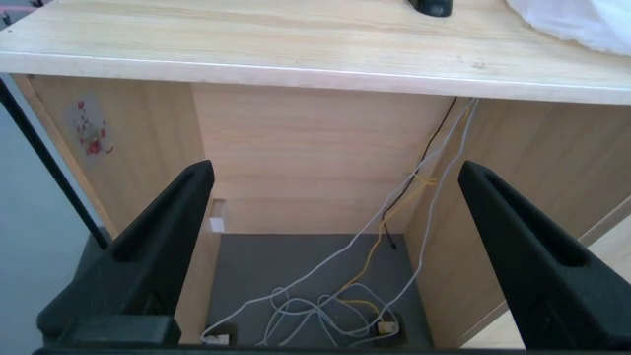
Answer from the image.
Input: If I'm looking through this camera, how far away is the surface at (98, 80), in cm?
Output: 42.8 cm
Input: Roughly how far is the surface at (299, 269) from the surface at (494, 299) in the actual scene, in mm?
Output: 646 mm
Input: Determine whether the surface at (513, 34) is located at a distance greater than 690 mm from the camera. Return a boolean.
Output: False
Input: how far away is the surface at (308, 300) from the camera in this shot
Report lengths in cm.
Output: 115.8 cm
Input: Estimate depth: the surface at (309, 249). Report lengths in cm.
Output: 128.2 cm
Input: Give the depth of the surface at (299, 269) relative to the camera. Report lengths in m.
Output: 1.227 m
